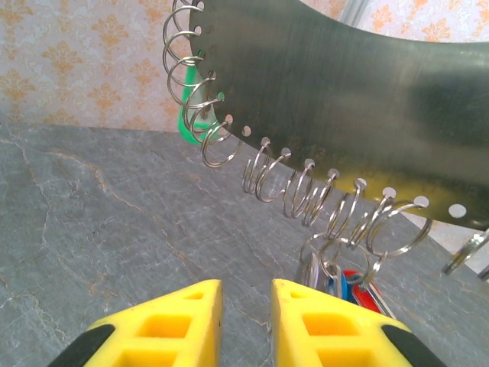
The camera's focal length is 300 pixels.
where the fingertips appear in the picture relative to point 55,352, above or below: above
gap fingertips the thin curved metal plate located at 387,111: 7.1 cm
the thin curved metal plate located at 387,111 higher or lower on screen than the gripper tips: higher
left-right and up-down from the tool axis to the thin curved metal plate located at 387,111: right by 4.3 cm, up by 5.2 cm
